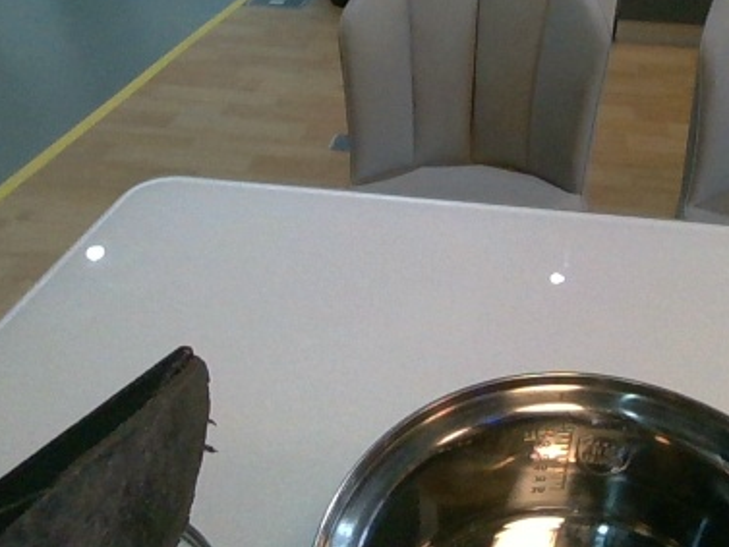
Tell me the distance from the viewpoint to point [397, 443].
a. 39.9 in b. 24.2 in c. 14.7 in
c
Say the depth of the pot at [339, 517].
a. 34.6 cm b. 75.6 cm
a
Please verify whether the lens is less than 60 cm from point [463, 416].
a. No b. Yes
b
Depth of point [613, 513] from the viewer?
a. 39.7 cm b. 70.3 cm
a
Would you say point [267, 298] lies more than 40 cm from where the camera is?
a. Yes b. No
a
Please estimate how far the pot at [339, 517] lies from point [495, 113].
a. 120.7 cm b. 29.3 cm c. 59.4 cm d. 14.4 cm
a
